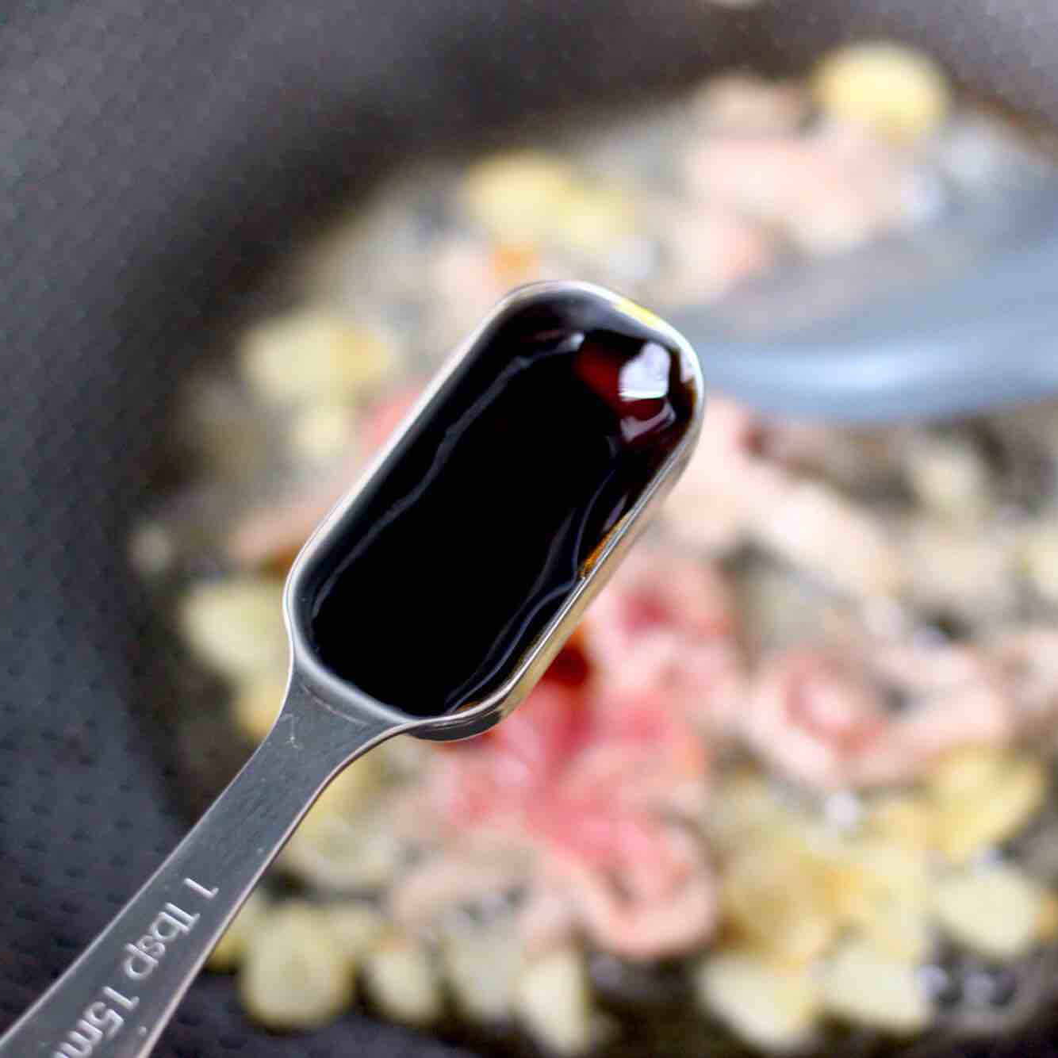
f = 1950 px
The distance between the lens and the dark soy sauce is 20.2 centimeters.
The estimated depth of the diced garlic at [314, 357] from the camera is 28.9 centimeters.
Of pixel [496, 239] and pixel [764, 905], the camera is closer to pixel [764, 905].
Relative to the camera, pixel [260, 617] sits at a depth of 27.0 centimeters.
